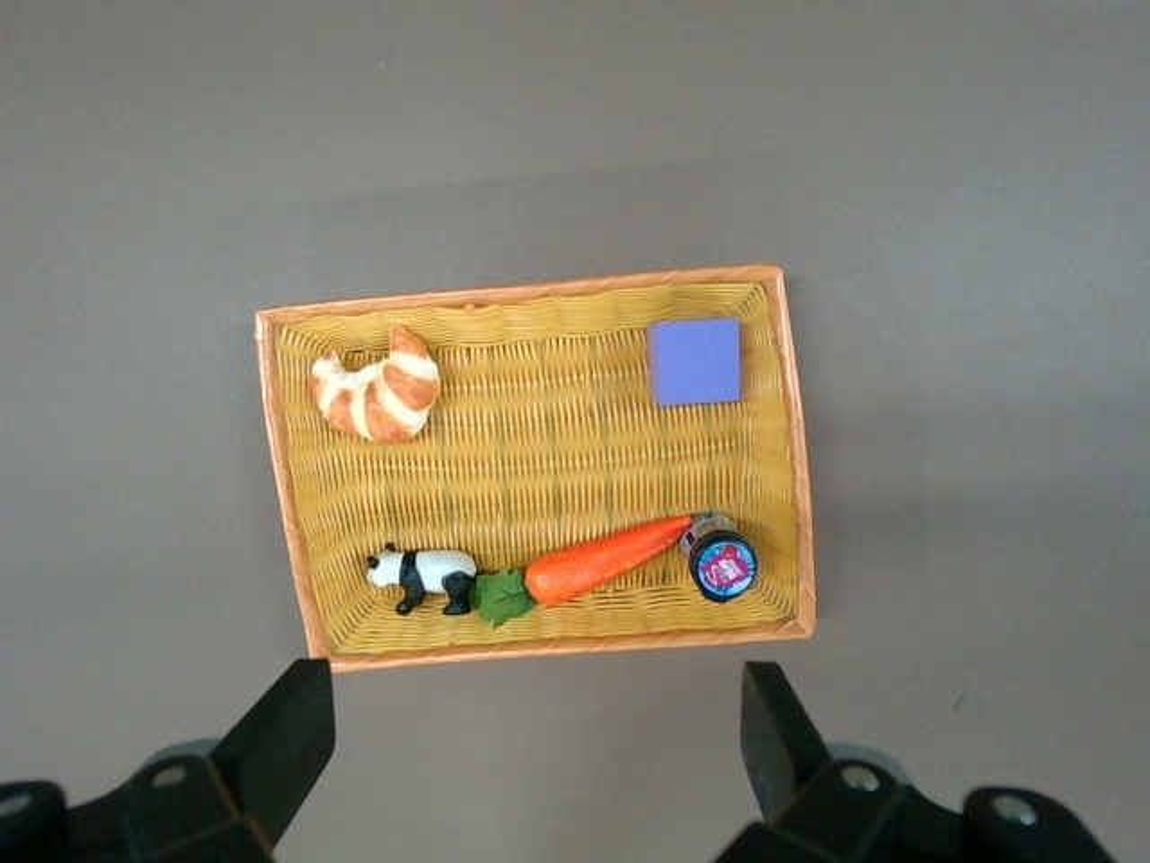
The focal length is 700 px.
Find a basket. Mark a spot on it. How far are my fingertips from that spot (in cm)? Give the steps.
Where the fingertips would meet: pixel (537, 702), depth ~ 16.4 cm
Basket: pixel (545, 450), depth ~ 57.9 cm
Ahead = object depth - fingertip depth = 57.9 - 16.4 = 41.5 cm
Right of the fingertips ~ -1.9 cm
Down from the fingertips ~ -5.3 cm
Distance = sqrt(ahead**2 + right**2 + down**2) = sqrt(41.5**2 + (-1.9)**2 + (-5.3)**2) = 41.9 cm
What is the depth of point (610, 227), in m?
0.565
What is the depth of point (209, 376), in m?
0.581
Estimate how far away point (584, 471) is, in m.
0.580
